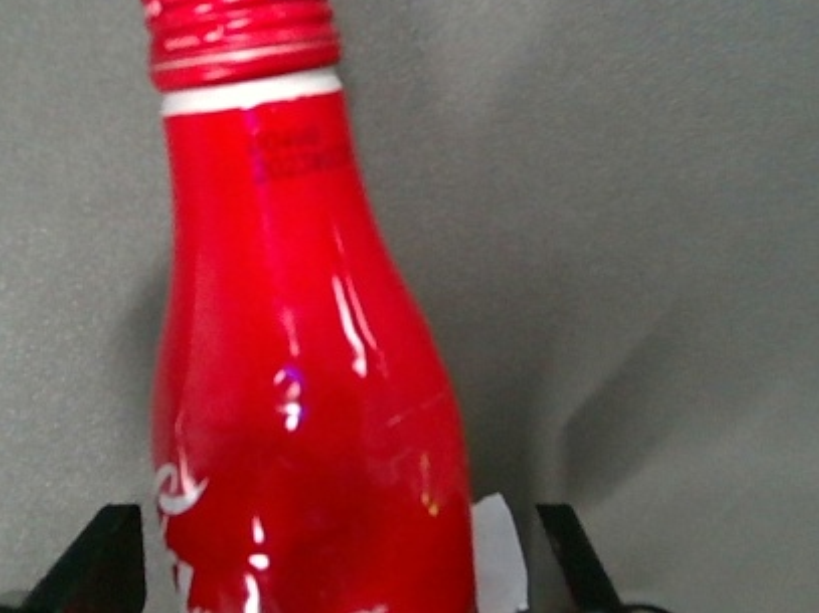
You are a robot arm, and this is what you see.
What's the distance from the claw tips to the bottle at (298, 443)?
59 mm
